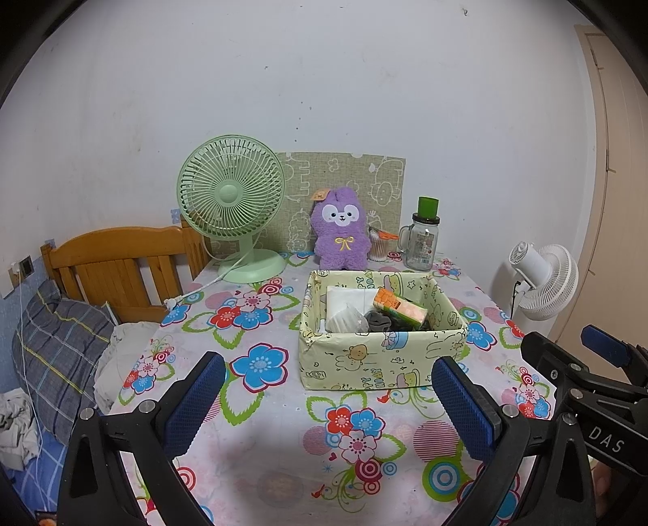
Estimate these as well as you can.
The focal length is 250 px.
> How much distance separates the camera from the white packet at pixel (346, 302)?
37.1 centimetres
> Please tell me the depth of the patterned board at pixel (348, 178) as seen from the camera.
64.0 centimetres
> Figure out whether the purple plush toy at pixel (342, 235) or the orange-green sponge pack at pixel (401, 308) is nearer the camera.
The orange-green sponge pack
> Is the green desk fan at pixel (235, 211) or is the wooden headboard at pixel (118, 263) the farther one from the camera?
The wooden headboard
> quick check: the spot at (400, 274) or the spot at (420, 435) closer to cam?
The spot at (420, 435)
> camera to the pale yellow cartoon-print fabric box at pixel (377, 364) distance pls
26.8 centimetres
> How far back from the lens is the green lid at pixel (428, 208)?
55.9 centimetres
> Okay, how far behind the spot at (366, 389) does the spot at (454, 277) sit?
29.2 centimetres
